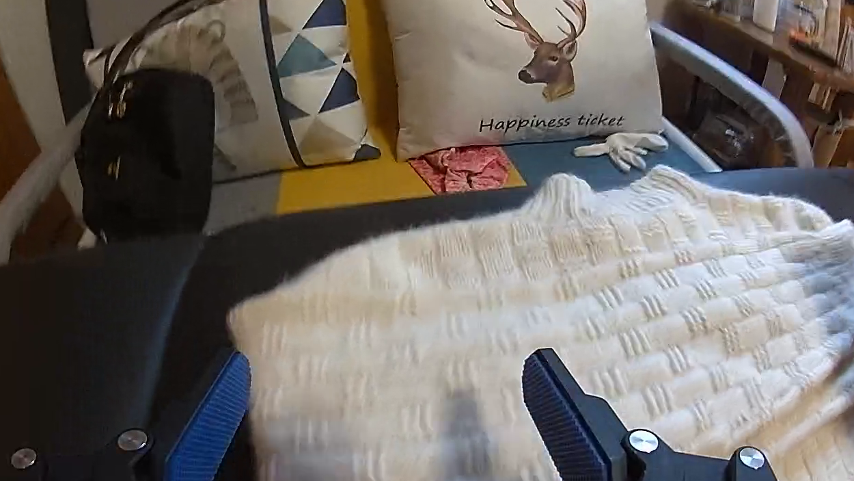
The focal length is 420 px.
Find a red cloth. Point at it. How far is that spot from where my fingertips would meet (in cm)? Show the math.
Where the fingertips would meet: pixel (380, 353), depth ≈ 13.1 cm
Red cloth: pixel (464, 168), depth ≈ 62.5 cm
Ahead = object depth - fingertip depth = 62.5 - 13.1 = 49.4 cm
Right of the fingertips ≈ 12.7 cm
Down from the fingertips ≈ -14.8 cm
Distance = sqrt(ahead^2 + right^2 + down^2) = sqrt(49.4^2 + 12.7^2 + (-14.8)^2) = 53.1 cm
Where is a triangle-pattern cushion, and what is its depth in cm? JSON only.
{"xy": [293, 74], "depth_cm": 58.9}
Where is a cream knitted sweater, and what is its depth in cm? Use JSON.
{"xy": [526, 333], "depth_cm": 16.9}
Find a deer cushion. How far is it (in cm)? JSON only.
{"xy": [518, 53], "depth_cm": 58.1}
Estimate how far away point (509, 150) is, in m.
0.674
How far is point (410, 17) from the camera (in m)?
0.590
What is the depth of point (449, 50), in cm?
59.1
